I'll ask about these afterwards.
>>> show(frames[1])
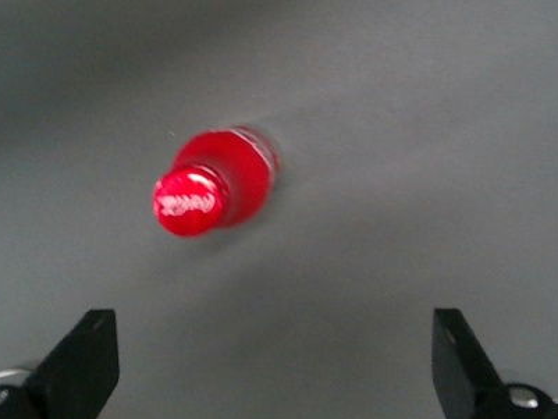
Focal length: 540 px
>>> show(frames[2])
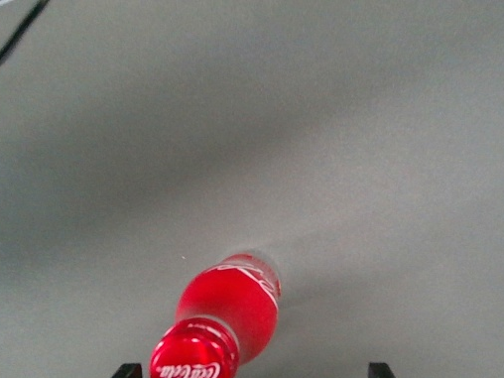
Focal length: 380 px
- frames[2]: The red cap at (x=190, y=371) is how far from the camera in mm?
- 121 millimetres
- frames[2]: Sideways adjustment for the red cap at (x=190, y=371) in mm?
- left by 17 millimetres
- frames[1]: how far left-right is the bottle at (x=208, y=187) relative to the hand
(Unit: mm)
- left by 26 millimetres
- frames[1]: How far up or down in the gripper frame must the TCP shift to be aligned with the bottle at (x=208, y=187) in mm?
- up by 27 millimetres
